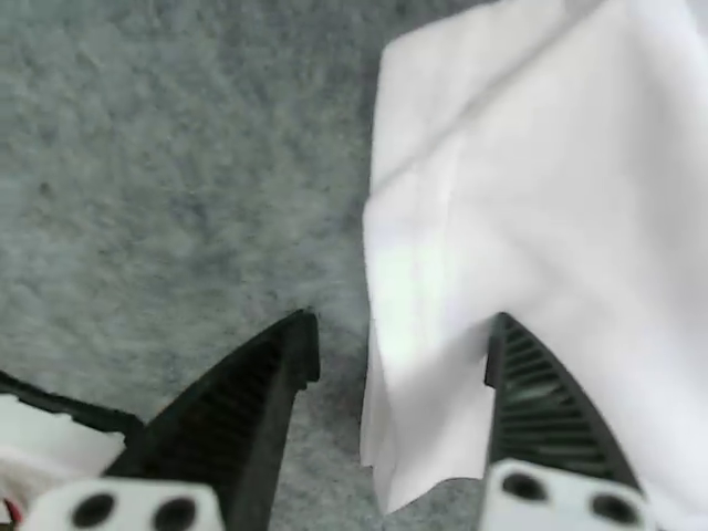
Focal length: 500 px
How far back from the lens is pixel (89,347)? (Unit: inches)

5.1 in

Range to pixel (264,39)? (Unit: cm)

9.1 cm

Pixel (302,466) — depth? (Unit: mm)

148 mm

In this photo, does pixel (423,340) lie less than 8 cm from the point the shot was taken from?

no

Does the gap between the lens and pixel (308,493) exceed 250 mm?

no

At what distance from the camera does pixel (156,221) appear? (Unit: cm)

11.1 cm

